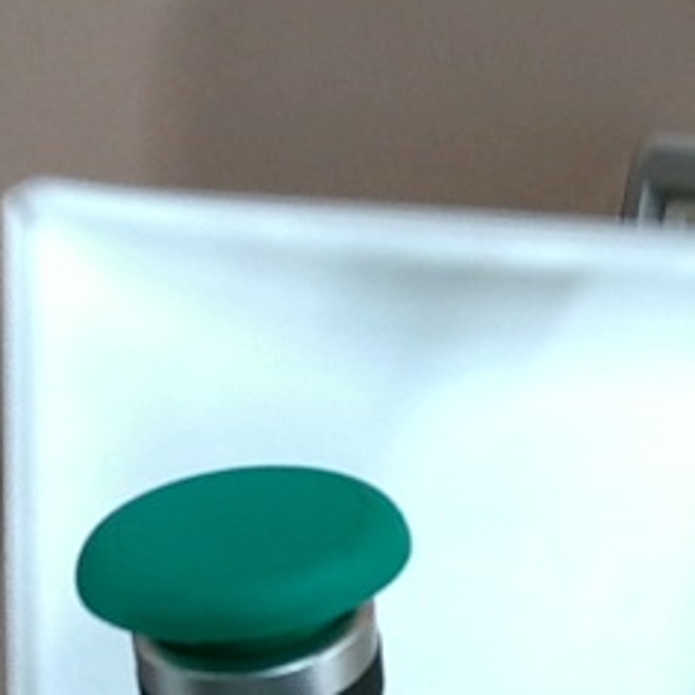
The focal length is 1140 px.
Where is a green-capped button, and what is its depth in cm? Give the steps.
Position in the image: (242, 558)
Opposite edges: (78, 563), (404, 563)
Apparent size = 404 − 78 = 326 px
True size ≈ 3.7 cm
Depth = focal length × true size ÷ apparent size = 1140 × 3.7 ÷ 326 = 12.9 cm
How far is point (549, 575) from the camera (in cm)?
28.5
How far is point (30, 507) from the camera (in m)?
0.252
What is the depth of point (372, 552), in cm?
13.0
